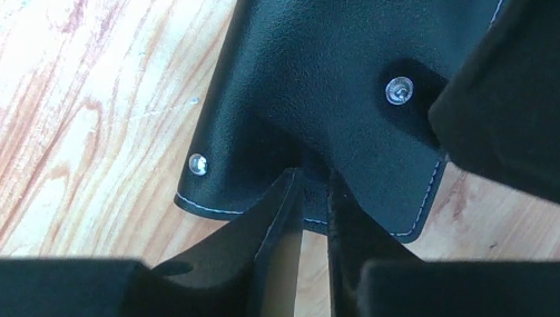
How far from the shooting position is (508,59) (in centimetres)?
6.7

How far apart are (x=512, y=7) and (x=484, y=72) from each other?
0.037 feet

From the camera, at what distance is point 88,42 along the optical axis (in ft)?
0.474

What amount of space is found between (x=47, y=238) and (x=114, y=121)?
0.150 ft

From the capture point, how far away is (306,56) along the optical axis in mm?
138

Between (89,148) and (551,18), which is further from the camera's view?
(89,148)

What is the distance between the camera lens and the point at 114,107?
15.2 centimetres

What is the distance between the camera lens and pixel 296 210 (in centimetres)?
13.8

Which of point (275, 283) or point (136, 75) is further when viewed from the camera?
point (136, 75)

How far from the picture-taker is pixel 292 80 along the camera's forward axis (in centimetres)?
14.1

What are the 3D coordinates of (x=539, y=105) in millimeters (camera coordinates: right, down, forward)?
(37, -7, 64)

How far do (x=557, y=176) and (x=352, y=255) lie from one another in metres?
0.035

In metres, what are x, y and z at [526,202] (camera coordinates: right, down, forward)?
(0.099, 0.018, 0.185)

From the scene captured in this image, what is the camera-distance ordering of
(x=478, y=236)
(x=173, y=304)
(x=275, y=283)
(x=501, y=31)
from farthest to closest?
1. (x=478, y=236)
2. (x=275, y=283)
3. (x=501, y=31)
4. (x=173, y=304)

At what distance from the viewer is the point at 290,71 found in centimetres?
14.0

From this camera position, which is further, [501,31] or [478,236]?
[478,236]

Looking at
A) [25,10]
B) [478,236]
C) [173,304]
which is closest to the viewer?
[173,304]

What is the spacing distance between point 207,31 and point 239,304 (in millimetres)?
104

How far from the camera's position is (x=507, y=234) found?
7.44 inches

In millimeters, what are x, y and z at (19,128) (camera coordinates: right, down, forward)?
(-78, -9, 152)

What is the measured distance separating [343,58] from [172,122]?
5.8 cm

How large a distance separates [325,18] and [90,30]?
0.226 feet

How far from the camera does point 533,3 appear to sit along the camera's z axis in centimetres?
6.1
